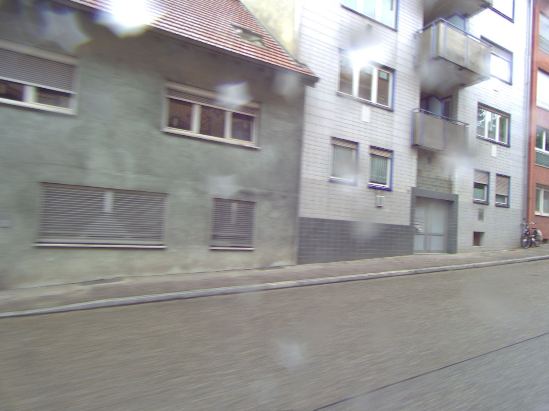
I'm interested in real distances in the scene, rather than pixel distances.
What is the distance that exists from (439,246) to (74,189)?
40.4 feet

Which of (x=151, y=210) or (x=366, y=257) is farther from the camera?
(x=366, y=257)

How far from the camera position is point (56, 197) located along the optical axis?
7270mm

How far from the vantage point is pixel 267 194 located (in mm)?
9306

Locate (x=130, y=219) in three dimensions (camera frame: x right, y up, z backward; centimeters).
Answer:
(-329, -31, -790)

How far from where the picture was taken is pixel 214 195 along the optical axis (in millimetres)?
8714

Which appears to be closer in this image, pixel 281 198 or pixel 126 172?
pixel 126 172

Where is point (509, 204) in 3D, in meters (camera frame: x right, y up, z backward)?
(10.64, 0.02, -14.82)

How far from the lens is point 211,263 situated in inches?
338

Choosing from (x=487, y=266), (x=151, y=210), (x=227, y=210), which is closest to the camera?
(x=151, y=210)

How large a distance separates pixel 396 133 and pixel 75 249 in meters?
10.1

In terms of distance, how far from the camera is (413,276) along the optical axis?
840cm

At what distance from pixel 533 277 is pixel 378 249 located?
4.31 metres

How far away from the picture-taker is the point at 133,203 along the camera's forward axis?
798 centimetres

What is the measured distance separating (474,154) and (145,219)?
505 inches

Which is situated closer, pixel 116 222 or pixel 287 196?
pixel 116 222

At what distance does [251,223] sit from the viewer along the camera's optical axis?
29.9 ft

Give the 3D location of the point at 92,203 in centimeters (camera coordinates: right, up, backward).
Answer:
(-396, 4, -755)

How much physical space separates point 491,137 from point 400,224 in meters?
6.71

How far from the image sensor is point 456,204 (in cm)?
1314

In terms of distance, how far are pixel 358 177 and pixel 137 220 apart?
21.9ft

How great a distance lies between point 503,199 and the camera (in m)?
14.8

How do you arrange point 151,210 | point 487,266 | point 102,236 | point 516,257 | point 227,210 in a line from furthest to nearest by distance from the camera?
1. point 516,257
2. point 487,266
3. point 227,210
4. point 151,210
5. point 102,236
